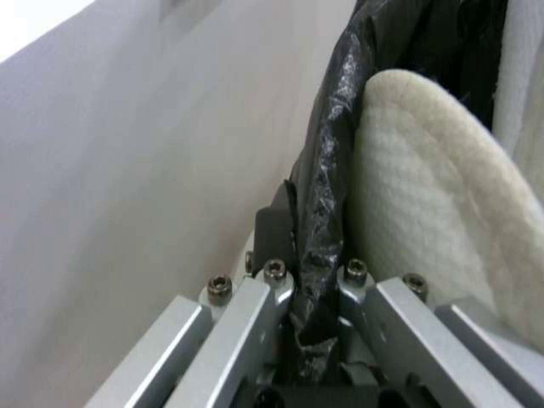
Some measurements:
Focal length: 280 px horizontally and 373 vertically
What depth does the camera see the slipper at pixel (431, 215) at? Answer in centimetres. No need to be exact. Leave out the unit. 9
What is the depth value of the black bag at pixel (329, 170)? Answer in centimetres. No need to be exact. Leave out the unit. 11
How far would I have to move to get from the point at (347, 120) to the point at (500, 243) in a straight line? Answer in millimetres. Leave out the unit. 60
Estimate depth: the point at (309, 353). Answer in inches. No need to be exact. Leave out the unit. 4
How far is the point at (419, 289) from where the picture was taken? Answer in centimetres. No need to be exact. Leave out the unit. 9
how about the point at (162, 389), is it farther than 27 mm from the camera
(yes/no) yes
